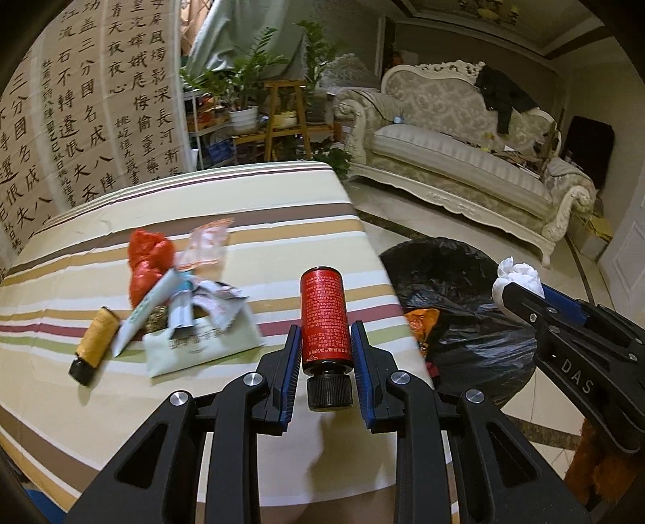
Operator: Need to know how much deeper the striped table at pixel (x=282, y=226) is than the red bottle at pixel (x=323, y=319). Give it in inches. No need to be exact. Use a full sentence.
Robot: How much farther the striped table at pixel (x=282, y=226) is than the red bottle at pixel (x=323, y=319) from the camera: 6 inches.
Operator: Which sits closer to the camera, the tube at pixel (x=146, y=306) or the red plastic bag at pixel (x=148, y=262), in this frame? Use a full sentence.
Robot: Of the tube at pixel (x=146, y=306) and the red plastic bag at pixel (x=148, y=262), the shallower in depth is the tube.
Operator: What distance separates the pale sofa at pixel (x=463, y=161) from the camera in inches? No need to be exact. Use a full sentence.
Robot: Relative to the camera, the pale sofa at pixel (x=463, y=161) sits at a depth of 47 inches.
Operator: The point at (x=433, y=117) is how far from the camera in inches? No need to be exact. Use a full sentence.
Robot: The camera is separated from the point at (x=433, y=117) by 62 inches.
